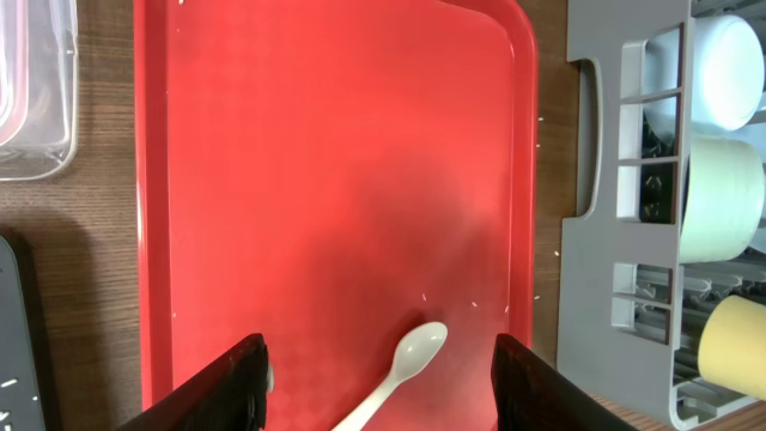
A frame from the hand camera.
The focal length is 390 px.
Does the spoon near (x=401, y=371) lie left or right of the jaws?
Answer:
Looks like right.
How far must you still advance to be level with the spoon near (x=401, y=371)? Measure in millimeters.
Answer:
143 mm more.
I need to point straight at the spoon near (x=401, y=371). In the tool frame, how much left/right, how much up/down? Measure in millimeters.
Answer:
It's 14 mm right and 164 mm down.
